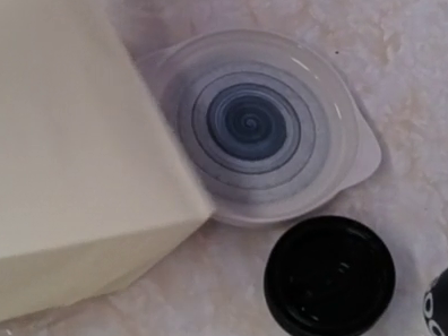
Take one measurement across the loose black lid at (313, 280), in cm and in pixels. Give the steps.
Real size ≈ 9.1 cm
Endpoints: (264, 280), (395, 280)
Apparent size = 395 − 264 = 131 px
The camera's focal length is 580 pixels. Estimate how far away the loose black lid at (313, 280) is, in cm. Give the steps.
Depth = focal length × real size / apparent size = 580 × 9.1 / 131 = 40.3 cm
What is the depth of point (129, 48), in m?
0.53
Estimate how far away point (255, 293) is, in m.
0.42
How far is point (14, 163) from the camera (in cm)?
28.7
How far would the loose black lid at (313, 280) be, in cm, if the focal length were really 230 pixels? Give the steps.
Depth = focal length × real size / apparent size = 230 × 9.1 / 131 = 16.0 cm
